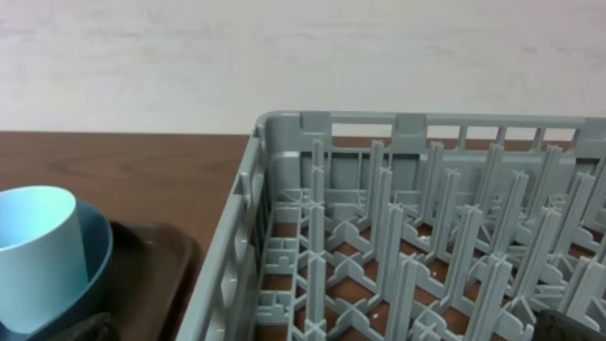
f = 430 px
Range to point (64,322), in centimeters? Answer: 26.0 centimeters
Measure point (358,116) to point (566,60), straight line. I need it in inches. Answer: 13.1 inches
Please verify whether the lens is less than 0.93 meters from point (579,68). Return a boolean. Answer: True
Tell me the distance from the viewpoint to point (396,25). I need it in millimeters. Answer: 547 millimeters
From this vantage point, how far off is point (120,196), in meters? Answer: 0.474 meters
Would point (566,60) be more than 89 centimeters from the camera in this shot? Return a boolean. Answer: False
